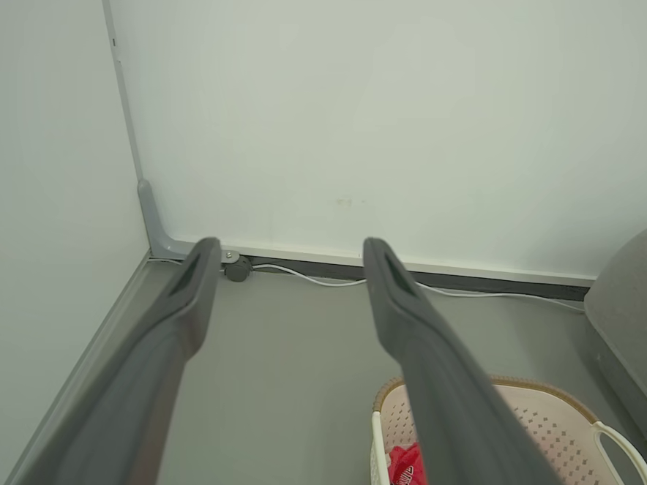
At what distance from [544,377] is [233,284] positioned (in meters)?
0.59

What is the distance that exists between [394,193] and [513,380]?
0.35 metres

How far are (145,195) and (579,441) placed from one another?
2.427 feet

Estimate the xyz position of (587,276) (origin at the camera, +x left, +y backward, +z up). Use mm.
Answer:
(-548, -799, -70)

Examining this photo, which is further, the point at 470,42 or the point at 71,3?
the point at 470,42

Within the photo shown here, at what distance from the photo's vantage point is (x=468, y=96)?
1.934ft

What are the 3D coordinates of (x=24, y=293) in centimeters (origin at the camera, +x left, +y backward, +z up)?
(33.8, -36.1, -5.9)

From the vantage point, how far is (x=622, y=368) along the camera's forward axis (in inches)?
22.53

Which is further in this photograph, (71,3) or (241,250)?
(241,250)

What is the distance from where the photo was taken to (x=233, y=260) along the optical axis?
28.49 inches

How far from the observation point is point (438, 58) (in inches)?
21.87

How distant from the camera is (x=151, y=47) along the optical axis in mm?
518

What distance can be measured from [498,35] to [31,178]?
2.154 feet

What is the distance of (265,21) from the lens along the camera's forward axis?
512mm

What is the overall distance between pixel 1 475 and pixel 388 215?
2.230ft

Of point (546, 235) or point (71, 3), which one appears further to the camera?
point (546, 235)

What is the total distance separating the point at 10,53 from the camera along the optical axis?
1.021 feet

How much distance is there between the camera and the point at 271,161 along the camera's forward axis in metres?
0.64

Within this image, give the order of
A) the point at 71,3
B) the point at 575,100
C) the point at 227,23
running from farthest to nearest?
the point at 575,100
the point at 227,23
the point at 71,3

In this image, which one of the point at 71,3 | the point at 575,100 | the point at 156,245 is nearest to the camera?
the point at 71,3

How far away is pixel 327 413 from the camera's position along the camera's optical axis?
54.8 cm

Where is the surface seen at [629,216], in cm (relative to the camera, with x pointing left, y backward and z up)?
(-57.8, -72.3, 5.0)

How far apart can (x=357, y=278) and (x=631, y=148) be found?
0.53 meters
